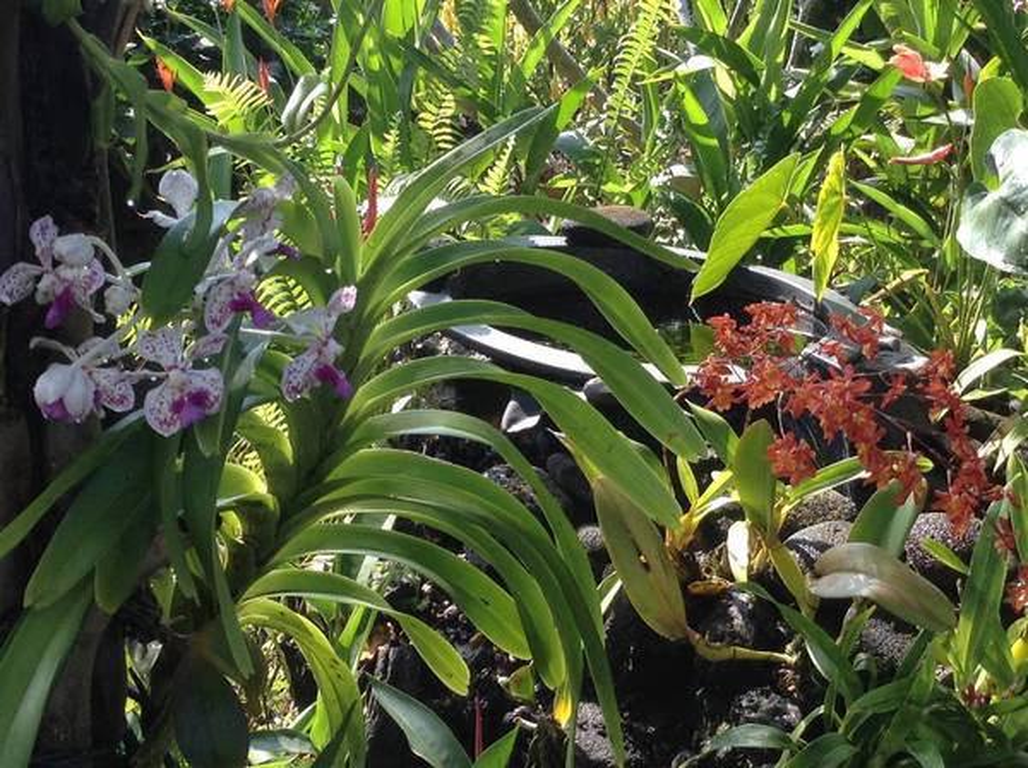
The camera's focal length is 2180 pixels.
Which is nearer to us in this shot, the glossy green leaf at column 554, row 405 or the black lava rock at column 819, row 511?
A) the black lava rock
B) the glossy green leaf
B

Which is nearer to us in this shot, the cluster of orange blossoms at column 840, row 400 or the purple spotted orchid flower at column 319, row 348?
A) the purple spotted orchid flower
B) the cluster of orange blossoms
A

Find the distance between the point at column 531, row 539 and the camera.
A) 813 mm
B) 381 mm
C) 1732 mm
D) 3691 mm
C

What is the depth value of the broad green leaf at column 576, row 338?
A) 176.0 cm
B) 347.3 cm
A

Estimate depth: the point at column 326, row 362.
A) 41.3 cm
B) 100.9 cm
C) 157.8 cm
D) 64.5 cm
C

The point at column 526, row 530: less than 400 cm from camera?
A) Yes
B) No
A

